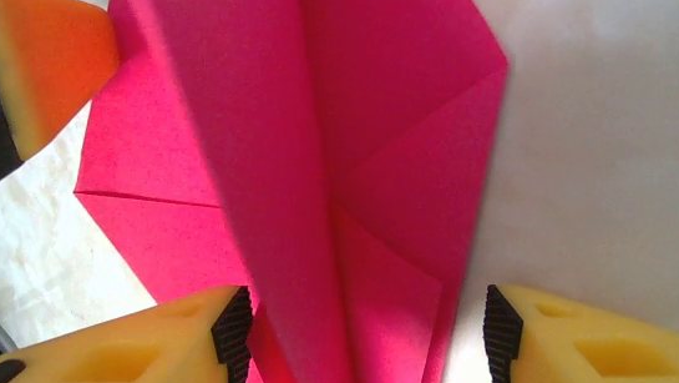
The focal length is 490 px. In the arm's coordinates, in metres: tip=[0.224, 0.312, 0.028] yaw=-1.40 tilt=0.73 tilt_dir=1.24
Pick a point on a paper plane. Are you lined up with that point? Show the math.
Paper plane: pixel (379, 132)
Going straight down, the gripper lands at: (416, 278)
Error right in the picture ≈ -0.009 m
Error up in the picture ≈ 0.031 m
Picture right, in the arm's axes = (cos(yaw), sin(yaw)) = (cos(-1.40), sin(-1.40)) = (0.170, -0.985)
Picture up, in the arm's axes = (-sin(yaw), cos(yaw)) = (0.985, 0.170)
Move = error right · picture right + error up · picture up = -0.009 · (0.170, -0.985) + 0.031 · (0.985, 0.170) = (0.029, 0.014) m
Target = tip + move = (0.224, 0.312) + (0.029, 0.014) = (0.253, 0.326) m
Distance to move = √(0.029² + 0.014²) = 0.032 m
Lined up (within 0.02 m)? 0.032 ≥ 0.02, so no
